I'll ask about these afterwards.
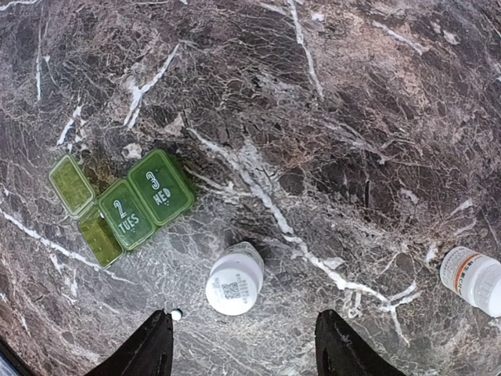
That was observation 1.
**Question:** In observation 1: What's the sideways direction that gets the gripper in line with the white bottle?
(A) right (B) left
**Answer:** (A) right

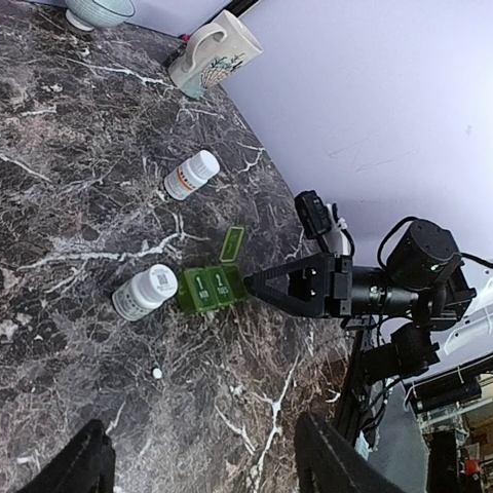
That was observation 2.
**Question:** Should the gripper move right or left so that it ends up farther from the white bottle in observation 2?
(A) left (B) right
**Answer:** (B) right

